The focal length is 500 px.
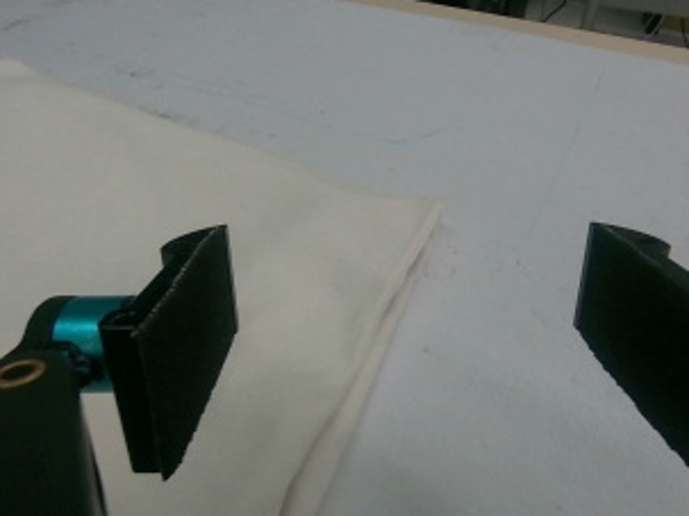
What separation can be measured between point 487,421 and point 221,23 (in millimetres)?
407

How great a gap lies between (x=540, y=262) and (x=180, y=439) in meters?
0.179

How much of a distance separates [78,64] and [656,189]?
0.404 meters

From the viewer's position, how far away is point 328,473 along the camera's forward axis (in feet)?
0.507

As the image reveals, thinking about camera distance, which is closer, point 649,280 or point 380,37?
point 649,280

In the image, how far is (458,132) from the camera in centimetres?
29.4

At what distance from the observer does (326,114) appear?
0.315m

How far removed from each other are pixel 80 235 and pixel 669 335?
240mm

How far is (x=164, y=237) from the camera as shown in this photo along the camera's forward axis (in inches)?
9.18

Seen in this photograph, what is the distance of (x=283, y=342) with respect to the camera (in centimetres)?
18.9

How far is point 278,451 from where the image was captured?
6.31 inches

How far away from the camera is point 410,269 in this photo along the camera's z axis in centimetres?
21.6

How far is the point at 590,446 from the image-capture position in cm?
15.7

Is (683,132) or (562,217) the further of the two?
(683,132)

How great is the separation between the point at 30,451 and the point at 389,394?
0.442 feet

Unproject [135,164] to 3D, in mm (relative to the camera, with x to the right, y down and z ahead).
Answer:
(-117, -52, 280)

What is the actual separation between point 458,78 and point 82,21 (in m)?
0.346

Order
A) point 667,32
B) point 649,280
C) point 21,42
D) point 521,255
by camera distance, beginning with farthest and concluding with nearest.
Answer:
point 667,32, point 21,42, point 521,255, point 649,280

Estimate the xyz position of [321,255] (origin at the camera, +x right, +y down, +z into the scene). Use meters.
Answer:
(-0.010, -0.001, 0.220)

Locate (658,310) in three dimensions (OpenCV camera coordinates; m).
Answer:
(0.051, 0.009, 0.079)

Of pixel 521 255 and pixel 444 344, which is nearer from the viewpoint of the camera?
pixel 444 344

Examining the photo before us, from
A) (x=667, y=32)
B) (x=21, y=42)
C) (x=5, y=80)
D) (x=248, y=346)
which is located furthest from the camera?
(x=667, y=32)

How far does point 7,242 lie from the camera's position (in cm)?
23.6
